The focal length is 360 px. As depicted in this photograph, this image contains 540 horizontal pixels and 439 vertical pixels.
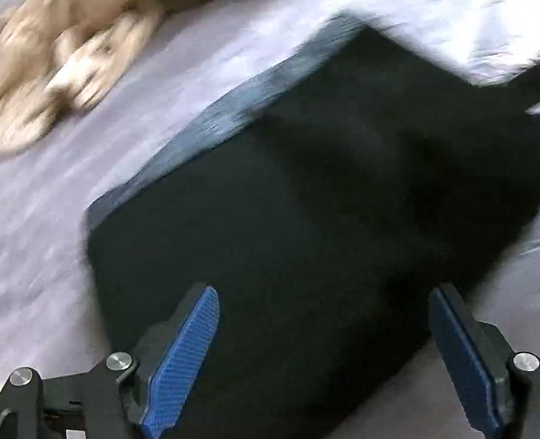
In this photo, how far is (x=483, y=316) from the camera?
17.7cm

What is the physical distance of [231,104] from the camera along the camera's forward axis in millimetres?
304

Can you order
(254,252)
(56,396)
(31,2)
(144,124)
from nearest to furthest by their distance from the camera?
(56,396)
(254,252)
(144,124)
(31,2)

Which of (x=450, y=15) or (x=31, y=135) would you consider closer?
(x=450, y=15)

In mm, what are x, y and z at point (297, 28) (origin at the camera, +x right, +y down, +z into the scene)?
(23, -182, 315)

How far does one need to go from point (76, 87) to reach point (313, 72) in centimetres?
31.9

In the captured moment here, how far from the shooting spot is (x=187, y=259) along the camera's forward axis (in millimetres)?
258

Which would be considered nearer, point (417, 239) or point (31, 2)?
point (417, 239)

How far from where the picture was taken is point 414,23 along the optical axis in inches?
10.64

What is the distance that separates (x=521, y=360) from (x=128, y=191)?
1.016 ft

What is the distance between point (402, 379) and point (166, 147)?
0.260 metres

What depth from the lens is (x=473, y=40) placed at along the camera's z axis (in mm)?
243

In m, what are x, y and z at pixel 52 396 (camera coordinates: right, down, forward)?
(-0.056, 0.045, 0.073)

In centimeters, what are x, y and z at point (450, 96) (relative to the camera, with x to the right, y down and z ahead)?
(13.0, -8.9, 23.1)

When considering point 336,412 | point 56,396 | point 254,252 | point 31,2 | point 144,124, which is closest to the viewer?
point 56,396

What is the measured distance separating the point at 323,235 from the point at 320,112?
0.315 feet

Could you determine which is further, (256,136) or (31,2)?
(31,2)

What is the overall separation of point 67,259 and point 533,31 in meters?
0.485

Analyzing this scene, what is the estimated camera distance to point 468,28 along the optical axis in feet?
0.815

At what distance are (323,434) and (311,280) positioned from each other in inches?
3.68

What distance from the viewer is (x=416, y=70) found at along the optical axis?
250 mm

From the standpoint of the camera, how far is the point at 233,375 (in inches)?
8.01

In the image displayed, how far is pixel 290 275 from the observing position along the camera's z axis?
0.735ft
